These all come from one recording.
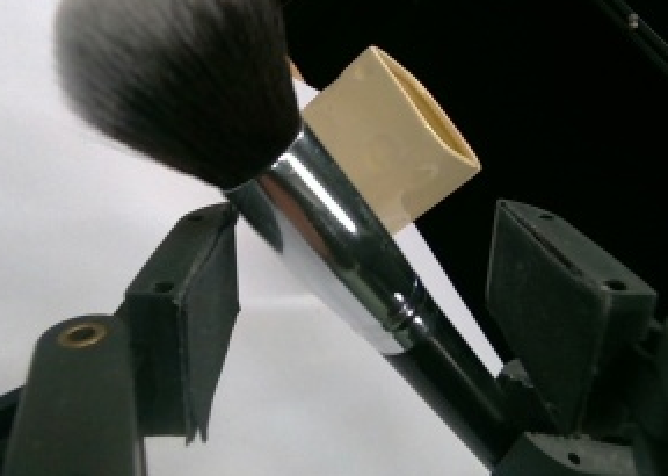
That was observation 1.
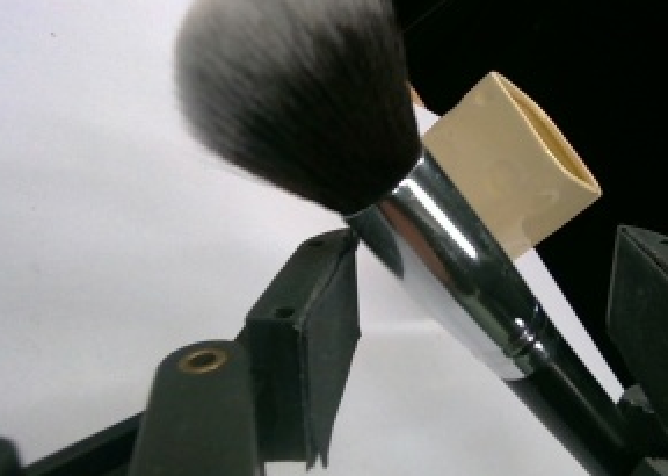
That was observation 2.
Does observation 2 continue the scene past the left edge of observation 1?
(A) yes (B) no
A

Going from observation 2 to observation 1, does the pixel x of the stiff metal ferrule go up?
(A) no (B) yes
A

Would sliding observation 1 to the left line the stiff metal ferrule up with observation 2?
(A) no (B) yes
A

